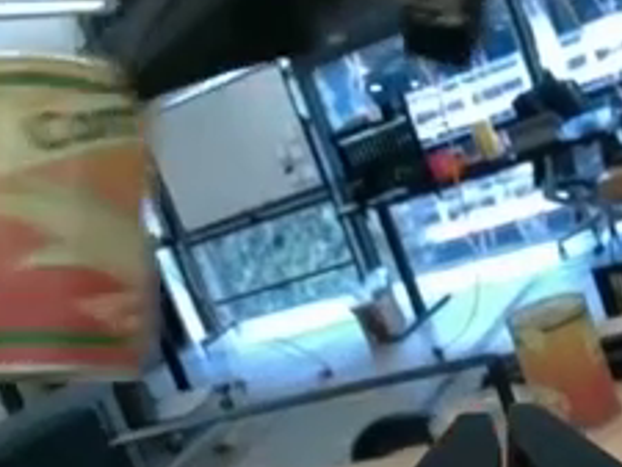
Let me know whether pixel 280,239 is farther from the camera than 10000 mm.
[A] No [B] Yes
[A] No
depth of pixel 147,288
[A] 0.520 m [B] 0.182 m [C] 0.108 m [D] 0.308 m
[D] 0.308 m
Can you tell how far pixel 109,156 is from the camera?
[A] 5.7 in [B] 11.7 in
[B] 11.7 in
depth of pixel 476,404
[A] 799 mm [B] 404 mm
[A] 799 mm
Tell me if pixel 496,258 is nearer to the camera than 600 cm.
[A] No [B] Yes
[B] Yes
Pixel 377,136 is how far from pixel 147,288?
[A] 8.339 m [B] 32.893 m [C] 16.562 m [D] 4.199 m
[D] 4.199 m
